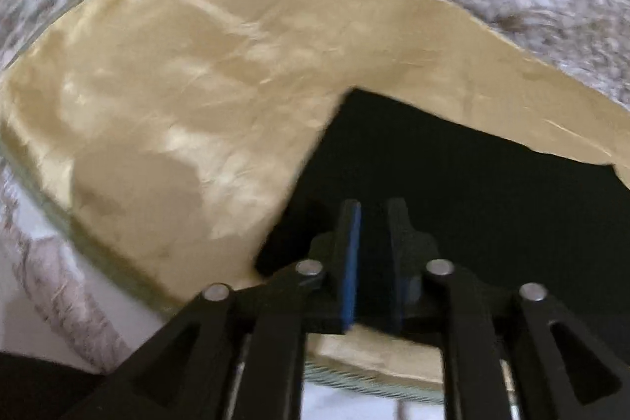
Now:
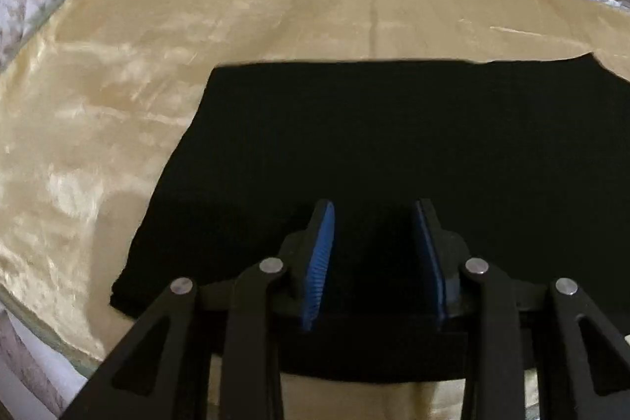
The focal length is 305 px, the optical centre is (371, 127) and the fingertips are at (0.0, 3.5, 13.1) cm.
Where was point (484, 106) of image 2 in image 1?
[533, 186]
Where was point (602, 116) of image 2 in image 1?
[607, 216]
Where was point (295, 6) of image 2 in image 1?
[406, 48]
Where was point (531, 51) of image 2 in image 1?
[570, 150]
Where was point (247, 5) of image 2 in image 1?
[366, 31]
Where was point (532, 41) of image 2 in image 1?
[572, 141]
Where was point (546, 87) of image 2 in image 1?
[575, 183]
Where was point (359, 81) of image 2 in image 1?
[456, 139]
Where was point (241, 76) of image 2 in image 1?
[372, 104]
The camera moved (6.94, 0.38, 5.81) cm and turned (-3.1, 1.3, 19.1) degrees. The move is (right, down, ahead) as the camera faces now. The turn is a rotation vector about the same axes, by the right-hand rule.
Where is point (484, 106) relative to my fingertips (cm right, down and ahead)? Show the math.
In image 1: (533, 186)
Lens distortion: too large to triangulate
Depth by eye ≈ 18.0 cm
Right of the camera ≈ 7.0 cm
Down from the camera ≈ -1.3 cm
From the fingertips = (right, down, depth) - fingertips = (7.0, -1.3, 18.0) - (0.0, 3.5, 13.1) = (7.0, -4.8, 4.9) cm
Between the fingers? no
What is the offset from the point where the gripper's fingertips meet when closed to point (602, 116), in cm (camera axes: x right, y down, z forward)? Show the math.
In image 1: (607, 216)
Lens distortion: too large to triangulate
Depth by eye ≈ 18.6 cm
Right of the camera ≈ 17.9 cm
Down from the camera ≈ -0.8 cm
From the fingertips = (right, down, depth) - fingertips = (17.9, -0.8, 18.6) - (0.0, 3.5, 13.1) = (17.9, -4.3, 5.5) cm
Between the fingers? no
